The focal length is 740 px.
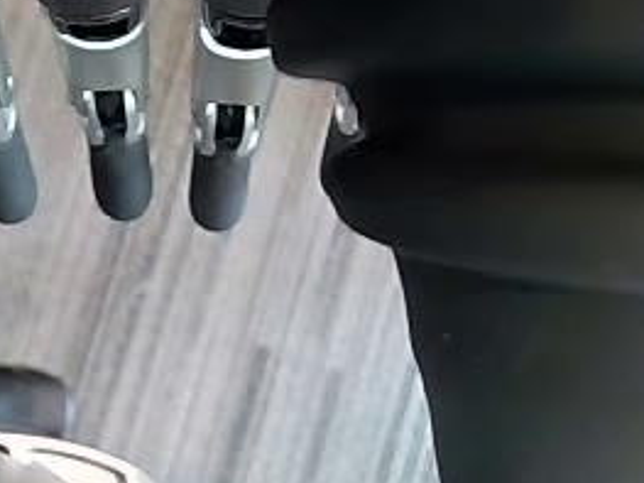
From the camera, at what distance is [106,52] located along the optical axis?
153mm

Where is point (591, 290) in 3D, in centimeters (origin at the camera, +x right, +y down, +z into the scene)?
(2.2, 0.4, 6.5)

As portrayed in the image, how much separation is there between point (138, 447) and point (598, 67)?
22.48 inches

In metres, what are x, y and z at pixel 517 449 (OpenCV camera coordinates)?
(0.019, 0.020, 0.073)

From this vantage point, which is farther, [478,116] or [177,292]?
[177,292]

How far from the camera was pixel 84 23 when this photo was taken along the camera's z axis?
0.471 feet

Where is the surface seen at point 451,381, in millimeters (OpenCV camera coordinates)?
(13, 14, 76)

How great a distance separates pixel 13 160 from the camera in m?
0.158

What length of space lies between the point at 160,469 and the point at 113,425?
5.4 cm

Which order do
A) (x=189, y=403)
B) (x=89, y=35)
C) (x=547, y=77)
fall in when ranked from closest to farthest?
(x=547, y=77) → (x=89, y=35) → (x=189, y=403)

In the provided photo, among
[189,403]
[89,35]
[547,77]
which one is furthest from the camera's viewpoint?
[189,403]

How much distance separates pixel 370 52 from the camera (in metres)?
0.065

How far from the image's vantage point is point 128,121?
0.169 meters

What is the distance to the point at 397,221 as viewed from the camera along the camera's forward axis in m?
0.069

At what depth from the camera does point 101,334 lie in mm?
583

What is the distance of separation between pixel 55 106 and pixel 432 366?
1.931 ft

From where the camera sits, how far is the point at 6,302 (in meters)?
0.562

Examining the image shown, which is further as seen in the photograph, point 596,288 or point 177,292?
point 177,292

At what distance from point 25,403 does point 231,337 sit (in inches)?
7.07

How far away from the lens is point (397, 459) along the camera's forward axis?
65.2 cm

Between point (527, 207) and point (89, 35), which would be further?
point (89, 35)

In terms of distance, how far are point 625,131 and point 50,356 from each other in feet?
1.865

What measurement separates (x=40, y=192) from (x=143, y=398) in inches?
7.45
